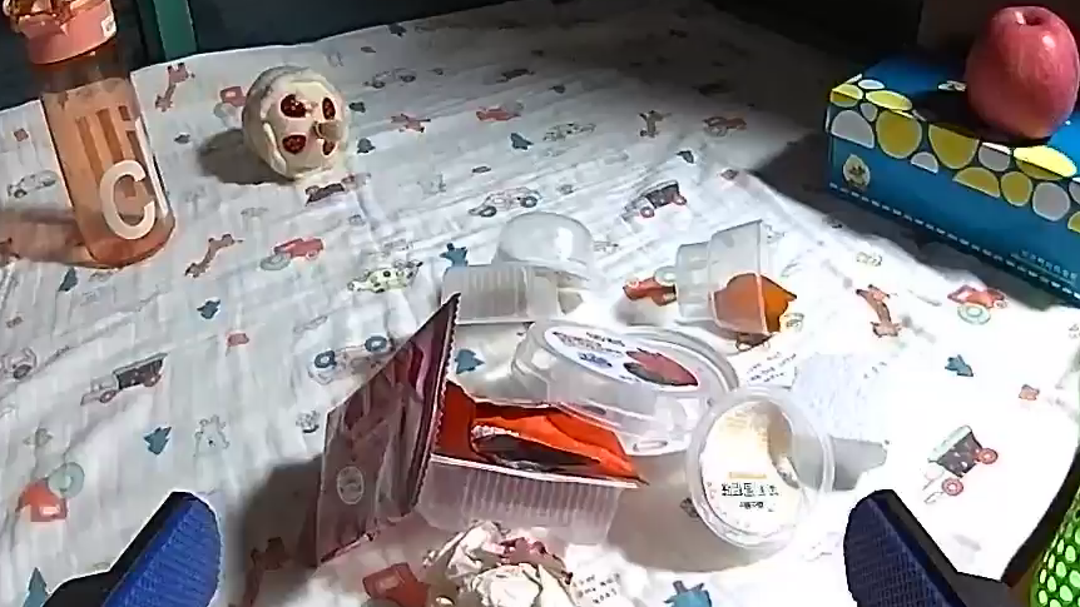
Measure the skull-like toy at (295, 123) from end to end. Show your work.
Real size ~ 9.2 cm
Endpoints: (295, 66), (295, 183)
Size in pixels = 183 - 66 = 117 px
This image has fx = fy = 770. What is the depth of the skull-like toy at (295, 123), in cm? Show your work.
Depth = focal length * real size / size in pixels = 770 * 9.2 / 117 = 60.5 cm
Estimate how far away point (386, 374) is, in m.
0.29
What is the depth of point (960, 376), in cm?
37.4
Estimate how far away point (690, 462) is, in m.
0.30
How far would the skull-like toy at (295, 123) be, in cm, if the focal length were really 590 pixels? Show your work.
Depth = focal length * real size / size in pixels = 590 * 9.2 / 117 = 46.4 cm
